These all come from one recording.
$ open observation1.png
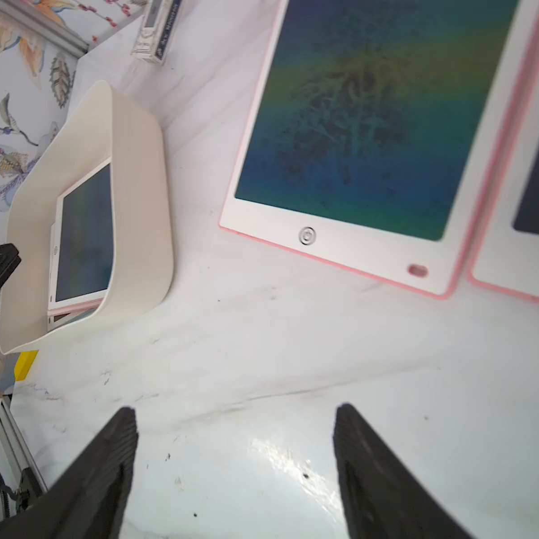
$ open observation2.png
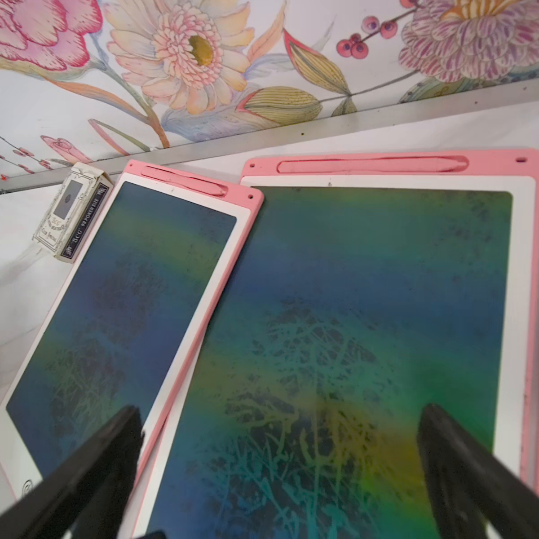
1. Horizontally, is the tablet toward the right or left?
right
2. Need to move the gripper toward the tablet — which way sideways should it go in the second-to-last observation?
right
